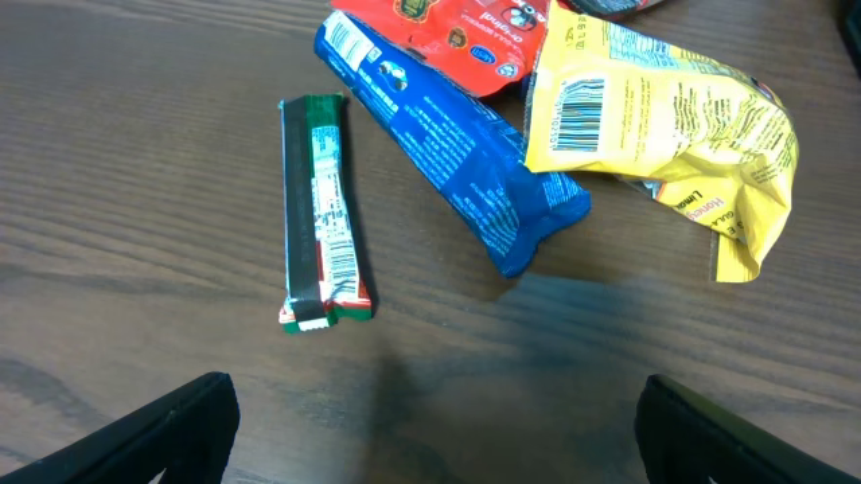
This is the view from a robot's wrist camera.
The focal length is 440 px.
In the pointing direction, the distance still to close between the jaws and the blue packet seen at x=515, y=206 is 10.3 cm.
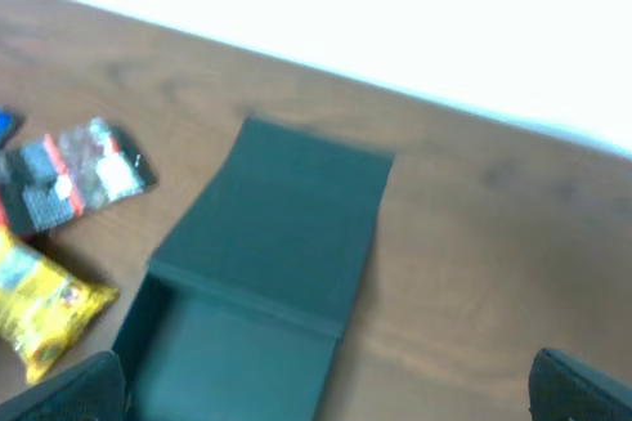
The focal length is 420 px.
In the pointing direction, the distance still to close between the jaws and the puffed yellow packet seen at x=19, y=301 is 27.8 cm.
